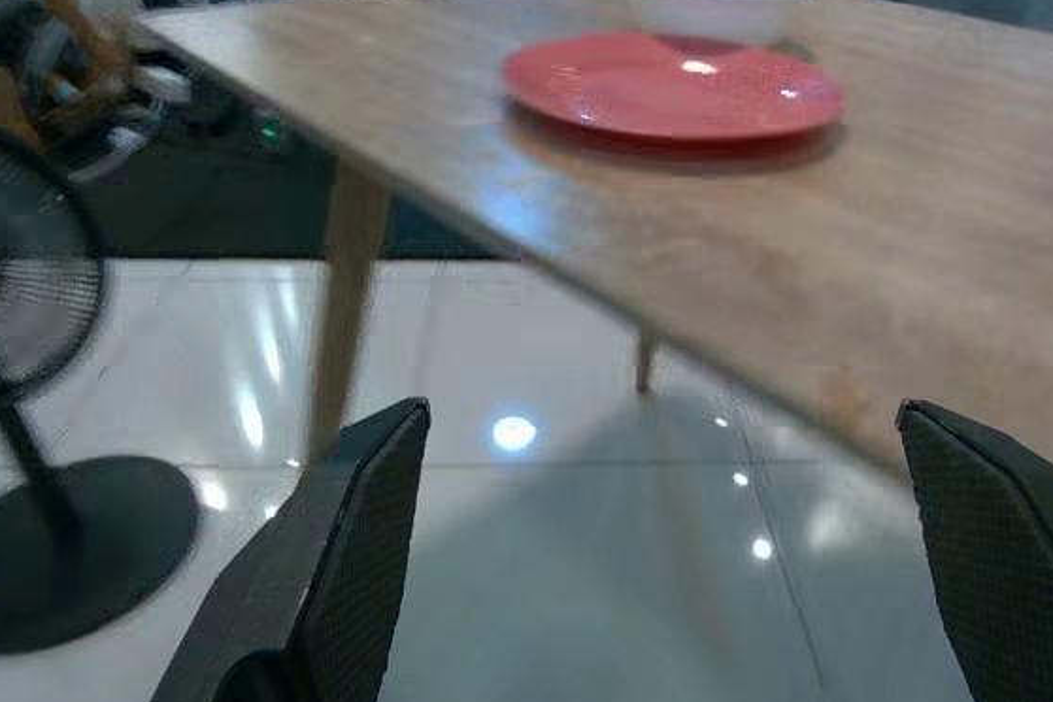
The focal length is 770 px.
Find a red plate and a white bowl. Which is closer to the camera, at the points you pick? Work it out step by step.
Red plate: at (708, 104), depth ≈ 42.9 cm
White bowl: at (718, 10), depth ≈ 51.0 cm
Comparison: 42.9 < 51.0
Closer to the camera: red plate
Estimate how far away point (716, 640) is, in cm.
87.5
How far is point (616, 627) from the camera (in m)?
0.880
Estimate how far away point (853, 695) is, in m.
0.835
